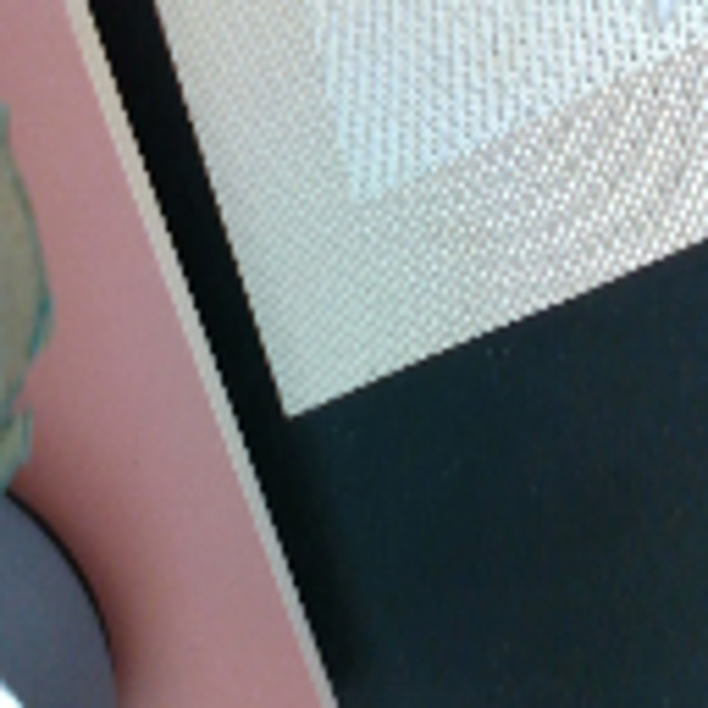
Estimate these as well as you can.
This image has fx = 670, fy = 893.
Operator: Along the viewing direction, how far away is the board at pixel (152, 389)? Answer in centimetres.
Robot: 20.7 centimeters.
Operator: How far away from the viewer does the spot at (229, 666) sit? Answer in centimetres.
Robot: Maybe 24.0 centimeters.
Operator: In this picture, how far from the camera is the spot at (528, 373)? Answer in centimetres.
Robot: 22.2 centimeters or so.
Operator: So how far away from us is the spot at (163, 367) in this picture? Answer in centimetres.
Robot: 20.5 centimeters.
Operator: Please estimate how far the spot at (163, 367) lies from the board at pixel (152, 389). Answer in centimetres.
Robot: About 0.7 centimeters, straight-line.
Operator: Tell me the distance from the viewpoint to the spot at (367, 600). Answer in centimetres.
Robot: It's about 24.7 centimeters away.
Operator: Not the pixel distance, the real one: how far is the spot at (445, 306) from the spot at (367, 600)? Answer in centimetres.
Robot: Roughly 8.9 centimeters.
